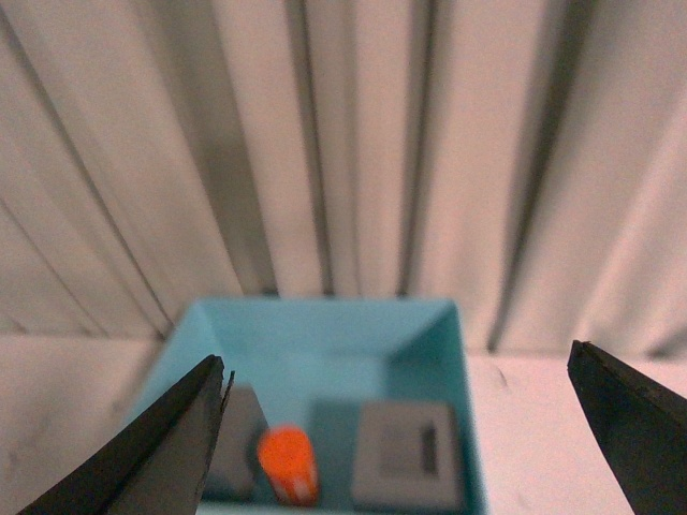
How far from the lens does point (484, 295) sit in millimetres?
476

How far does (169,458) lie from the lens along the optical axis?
75mm

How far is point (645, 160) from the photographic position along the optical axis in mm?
333

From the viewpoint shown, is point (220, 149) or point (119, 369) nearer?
point (220, 149)

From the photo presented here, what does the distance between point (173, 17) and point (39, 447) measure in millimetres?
478

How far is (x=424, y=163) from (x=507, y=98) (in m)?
0.081

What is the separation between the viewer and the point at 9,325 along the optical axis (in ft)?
2.001

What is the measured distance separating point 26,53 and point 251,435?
0.383m

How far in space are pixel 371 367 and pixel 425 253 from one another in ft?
0.559

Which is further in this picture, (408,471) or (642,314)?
(642,314)

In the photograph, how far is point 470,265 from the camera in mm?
447

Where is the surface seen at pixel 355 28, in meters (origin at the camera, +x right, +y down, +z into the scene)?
(0.008, -0.163, 0.295)

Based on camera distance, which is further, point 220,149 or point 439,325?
point 439,325

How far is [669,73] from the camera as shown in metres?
0.291

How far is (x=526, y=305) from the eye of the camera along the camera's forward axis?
0.468 m

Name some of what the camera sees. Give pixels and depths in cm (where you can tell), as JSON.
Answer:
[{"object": "rectangular-recess cube", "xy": [408, 454], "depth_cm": 35.4}, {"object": "box", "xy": [334, 327]}, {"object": "cylinder", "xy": [289, 465], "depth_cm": 34.6}]

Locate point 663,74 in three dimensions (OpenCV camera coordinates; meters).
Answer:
(0.221, -0.130, 0.292)

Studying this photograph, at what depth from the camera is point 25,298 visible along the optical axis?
22.36 inches
